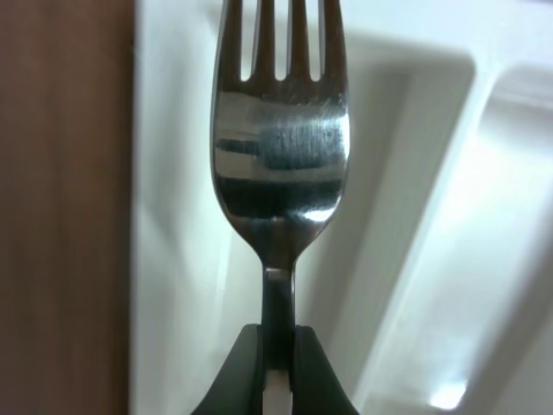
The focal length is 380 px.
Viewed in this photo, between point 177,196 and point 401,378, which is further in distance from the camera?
point 401,378

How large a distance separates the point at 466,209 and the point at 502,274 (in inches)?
1.66

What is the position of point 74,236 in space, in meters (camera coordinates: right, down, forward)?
(-0.132, 0.019, 0.242)

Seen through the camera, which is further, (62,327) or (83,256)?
(62,327)

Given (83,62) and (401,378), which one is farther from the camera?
(401,378)

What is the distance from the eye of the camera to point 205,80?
6.09 inches

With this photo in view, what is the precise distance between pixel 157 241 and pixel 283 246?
10.5cm

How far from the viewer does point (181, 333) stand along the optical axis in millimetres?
206

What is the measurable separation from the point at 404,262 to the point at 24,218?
24.0 centimetres

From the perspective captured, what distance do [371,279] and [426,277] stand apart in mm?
32

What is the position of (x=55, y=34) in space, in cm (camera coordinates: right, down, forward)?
(-11.6, -9.1, 19.4)

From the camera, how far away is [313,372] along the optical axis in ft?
0.220

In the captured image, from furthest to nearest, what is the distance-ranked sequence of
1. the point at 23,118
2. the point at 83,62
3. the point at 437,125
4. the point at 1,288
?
1. the point at 1,288
2. the point at 23,118
3. the point at 83,62
4. the point at 437,125

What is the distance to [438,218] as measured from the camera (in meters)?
0.187

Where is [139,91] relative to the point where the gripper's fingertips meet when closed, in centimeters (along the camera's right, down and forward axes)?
(-5.2, -7.9, 4.8)

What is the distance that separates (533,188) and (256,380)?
165mm

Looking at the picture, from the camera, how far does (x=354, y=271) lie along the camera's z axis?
207 mm

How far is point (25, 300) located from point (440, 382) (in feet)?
0.967

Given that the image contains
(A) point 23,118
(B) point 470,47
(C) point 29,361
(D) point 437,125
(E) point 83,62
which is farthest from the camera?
(C) point 29,361

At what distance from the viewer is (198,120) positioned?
161 millimetres

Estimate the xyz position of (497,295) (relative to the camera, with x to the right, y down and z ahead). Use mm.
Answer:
(117, 47, 197)

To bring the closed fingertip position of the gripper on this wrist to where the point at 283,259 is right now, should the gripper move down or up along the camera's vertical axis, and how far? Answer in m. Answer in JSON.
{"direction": "up", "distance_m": 0.023}

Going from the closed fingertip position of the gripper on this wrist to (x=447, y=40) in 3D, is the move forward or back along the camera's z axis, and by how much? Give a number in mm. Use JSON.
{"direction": "forward", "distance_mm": 22}

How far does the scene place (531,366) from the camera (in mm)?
205

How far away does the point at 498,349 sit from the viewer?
8.21 inches

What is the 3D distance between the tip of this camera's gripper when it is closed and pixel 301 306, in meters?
0.131

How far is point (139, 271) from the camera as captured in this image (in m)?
0.176
